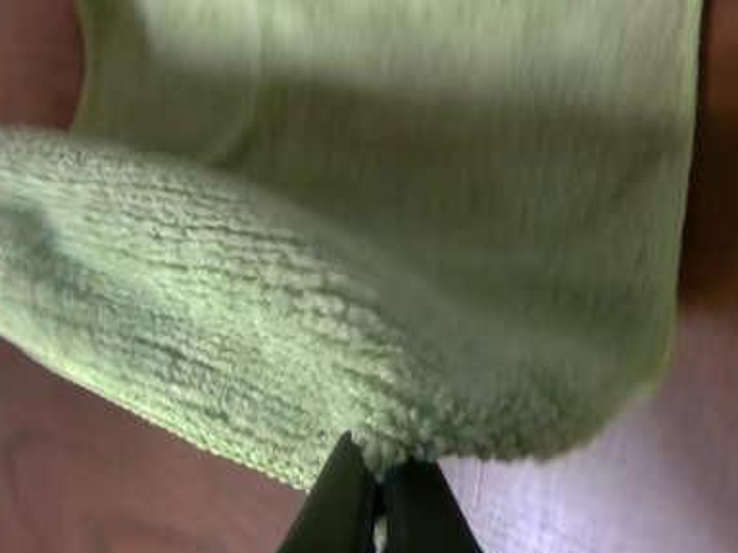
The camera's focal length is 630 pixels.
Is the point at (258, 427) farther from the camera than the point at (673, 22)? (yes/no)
No

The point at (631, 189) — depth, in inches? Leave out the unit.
6.1

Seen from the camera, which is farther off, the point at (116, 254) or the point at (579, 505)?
point at (579, 505)

